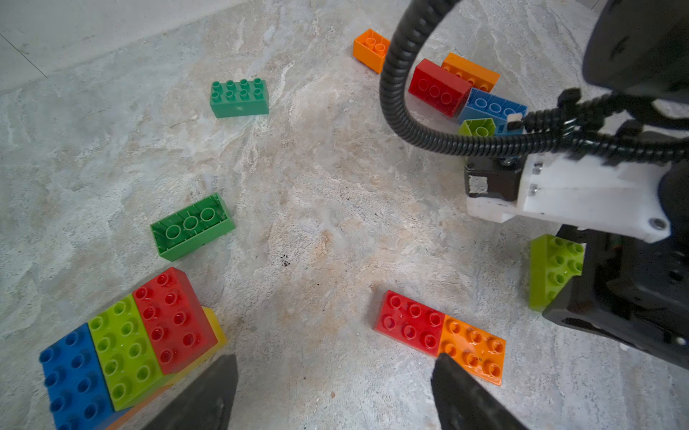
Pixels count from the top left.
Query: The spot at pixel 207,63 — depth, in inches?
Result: 12.7 inches
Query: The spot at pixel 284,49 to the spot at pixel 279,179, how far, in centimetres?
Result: 19.8 centimetres
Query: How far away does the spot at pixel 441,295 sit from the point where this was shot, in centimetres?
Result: 21.2 centimetres
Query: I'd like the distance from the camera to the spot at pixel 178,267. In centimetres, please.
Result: 22.1 centimetres
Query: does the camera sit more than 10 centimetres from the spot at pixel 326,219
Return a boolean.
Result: true
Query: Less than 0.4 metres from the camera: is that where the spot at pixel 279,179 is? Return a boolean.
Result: true
